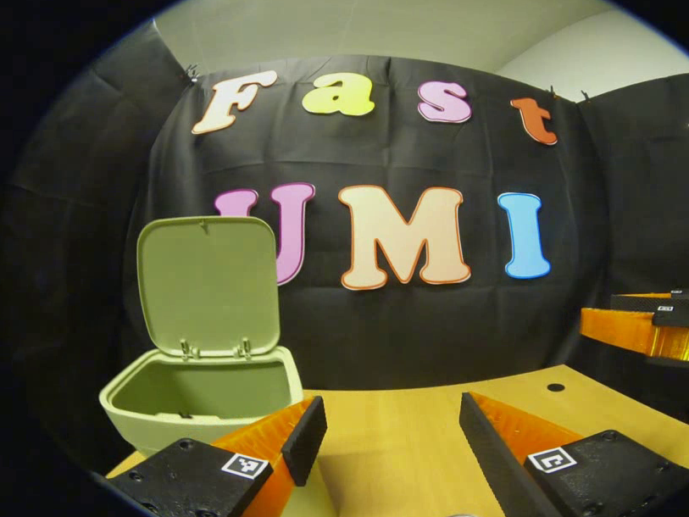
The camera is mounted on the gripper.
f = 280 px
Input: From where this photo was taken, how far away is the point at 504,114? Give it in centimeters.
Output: Looks like 66.4 cm.
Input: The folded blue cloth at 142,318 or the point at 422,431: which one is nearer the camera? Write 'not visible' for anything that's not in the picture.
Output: not visible
